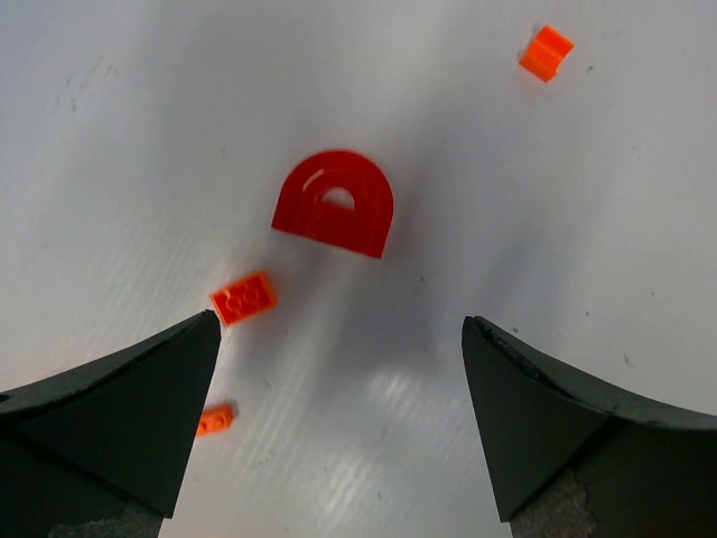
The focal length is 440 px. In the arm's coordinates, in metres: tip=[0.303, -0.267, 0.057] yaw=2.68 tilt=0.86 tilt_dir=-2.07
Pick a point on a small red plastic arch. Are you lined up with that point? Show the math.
Small red plastic arch: at (305, 213)
Where the gripper would land if it went straight down: (340, 308)
Offset right in the image ≈ -0.015 m
Offset up in the image ≈ 0.041 m
Image right, in the arm's axes = (cos(yaw), sin(yaw)) = (cos(2.68), sin(2.68)) = (-0.895, 0.445)
Image up, in the arm's axes = (-sin(yaw), cos(yaw)) = (-0.445, -0.895)
Move = offset right × image right + offset up × image up = -0.015 × (-0.895, 0.445) + 0.041 × (-0.445, -0.895) = (-0.005, -0.043) m
Goal = tip + move = (0.303, -0.267) + (-0.005, -0.043) = (0.298, -0.310) m
Length of the move = √((-0.005)² + (-0.043)²) = 0.043 m
Lined up (within 0.02 m)? 0.043 ≥ 0.02, so no
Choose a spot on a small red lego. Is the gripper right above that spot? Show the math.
Small red lego: at (250, 296)
Where the gripper would land if it went straight down: (340, 308)
Offset right in the image ≈ -0.038 m
Offset up in the image ≈ 0.005 m
Image right, in the arm's axes = (cos(yaw), sin(yaw)) = (cos(2.68), sin(2.68)) = (-0.895, 0.445)
Image up, in the arm's axes = (-sin(yaw), cos(yaw)) = (-0.445, -0.895)
Move = offset right × image right + offset up × image up = -0.038 × (-0.895, 0.445) + 0.005 × (-0.445, -0.895) = (0.032, -0.021) m
Goal = tip + move = (0.303, -0.267) + (0.032, -0.021) = (0.335, -0.288) m
Length of the move = √(0.032² + (-0.021)²) = 0.038 m
Lined up (within 0.02 m)? 0.038 ≥ 0.02, so no
